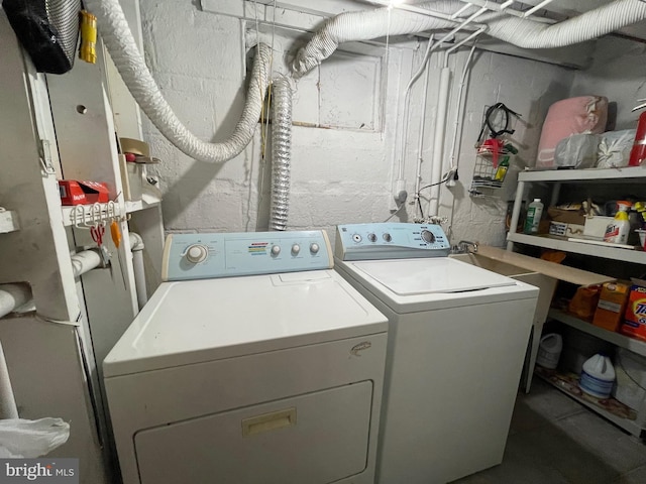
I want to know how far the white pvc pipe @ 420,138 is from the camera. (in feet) about 5.1ft
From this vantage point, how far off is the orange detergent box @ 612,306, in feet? about 4.2ft
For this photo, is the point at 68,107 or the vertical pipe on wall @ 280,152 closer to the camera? the point at 68,107
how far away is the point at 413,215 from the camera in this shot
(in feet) about 5.3ft
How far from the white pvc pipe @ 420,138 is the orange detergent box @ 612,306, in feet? about 3.6ft
